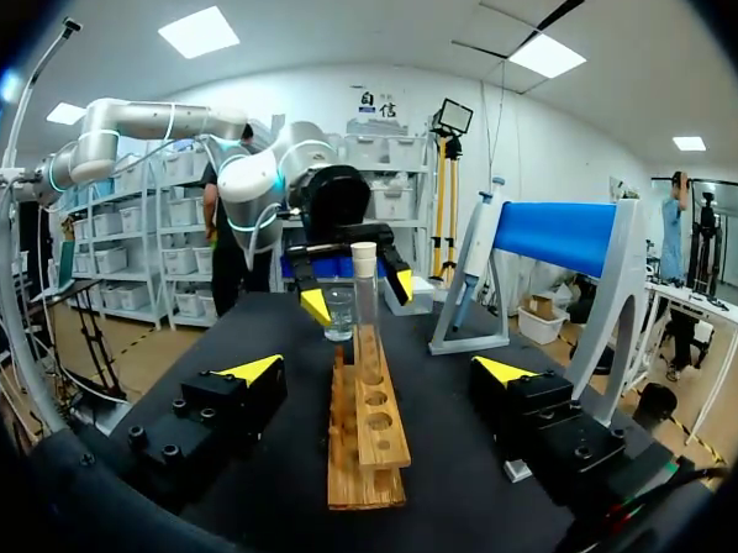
### Tell me how far it is between point [442, 417] and the rack at [363, 438]. A rough figure will do. Reply in plain English.
distance from point [442, 417] to the rack at [363, 438] is roughly 16 cm

### Tell me how far it is between point [484, 280] and point [406, 246]. A rough figure will do. Reply in plain English.
distance from point [484, 280] to point [406, 246] is roughly 93 cm

### Tell me how far it is between point [549, 119] and point [189, 168]. A rough figure will do. Reply in plain English.
distance from point [549, 119] to point [189, 168] is roughly 403 cm

### Tell me how far it is between point [251, 336] and point [541, 169]. A rough figure will do. Reply in plain English.
distance from point [251, 336] to point [541, 169] is roughly 329 cm

### Give the depth of point [549, 119] relative to the camera. A rough figure will do. Reply in plain English.
The distance between the camera and point [549, 119] comes out to 226 cm.

